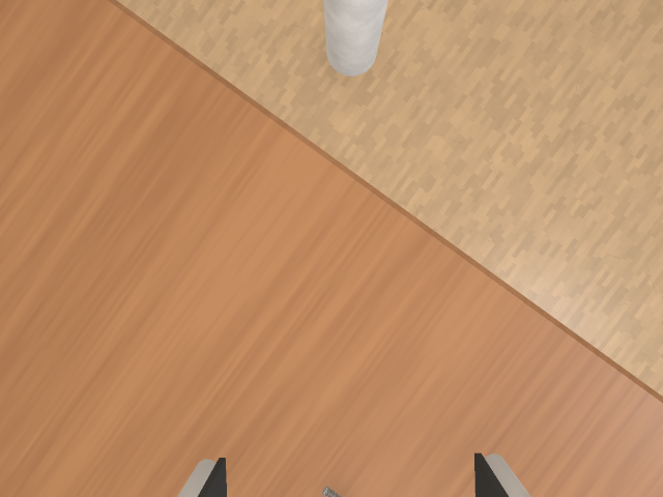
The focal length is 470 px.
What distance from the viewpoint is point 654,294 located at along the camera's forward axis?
85.1 centimetres

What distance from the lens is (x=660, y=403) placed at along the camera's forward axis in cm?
15.2

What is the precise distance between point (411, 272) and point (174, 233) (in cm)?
7.7

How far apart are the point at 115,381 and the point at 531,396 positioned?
13.5cm

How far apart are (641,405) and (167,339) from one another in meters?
0.15

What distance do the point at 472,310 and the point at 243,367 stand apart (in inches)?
2.99

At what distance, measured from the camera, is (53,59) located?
5.98 inches

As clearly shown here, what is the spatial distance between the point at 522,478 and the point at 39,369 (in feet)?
0.53

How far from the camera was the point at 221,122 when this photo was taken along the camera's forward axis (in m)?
0.15

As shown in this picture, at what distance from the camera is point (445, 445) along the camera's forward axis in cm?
15.3

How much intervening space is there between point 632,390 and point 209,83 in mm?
167

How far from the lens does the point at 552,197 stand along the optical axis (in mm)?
849

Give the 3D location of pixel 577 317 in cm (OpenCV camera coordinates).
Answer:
(44.1, 12.3, 85.3)

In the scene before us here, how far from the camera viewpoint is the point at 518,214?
85.0 centimetres

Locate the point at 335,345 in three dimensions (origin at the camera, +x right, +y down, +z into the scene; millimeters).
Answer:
(1, 31, 153)

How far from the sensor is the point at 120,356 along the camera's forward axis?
0.505 feet

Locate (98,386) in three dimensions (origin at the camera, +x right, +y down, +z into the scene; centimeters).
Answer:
(-7.6, 4.5, 15.4)

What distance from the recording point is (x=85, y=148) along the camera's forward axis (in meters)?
0.15
